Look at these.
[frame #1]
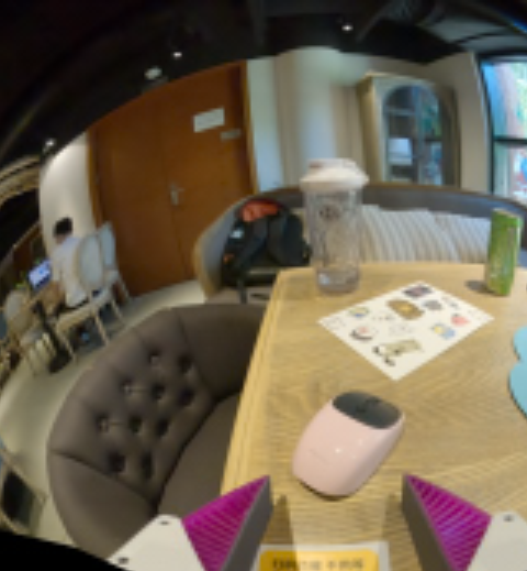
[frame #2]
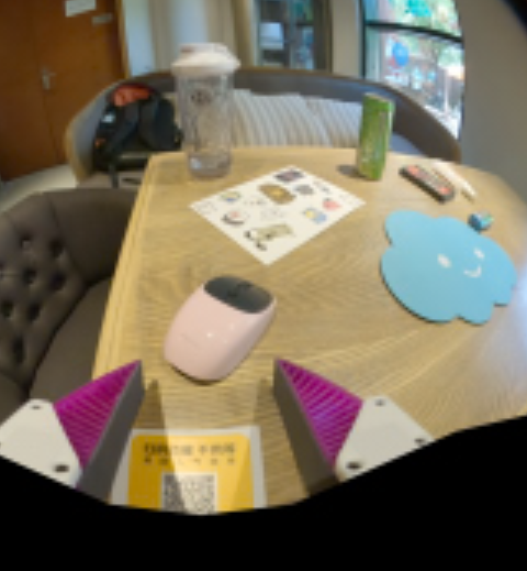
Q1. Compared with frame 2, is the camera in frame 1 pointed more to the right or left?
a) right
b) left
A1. b)

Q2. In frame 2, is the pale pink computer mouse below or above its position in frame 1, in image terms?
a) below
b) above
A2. b)

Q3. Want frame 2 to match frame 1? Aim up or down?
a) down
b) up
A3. b)

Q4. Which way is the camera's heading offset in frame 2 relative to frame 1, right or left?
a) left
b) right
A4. b)

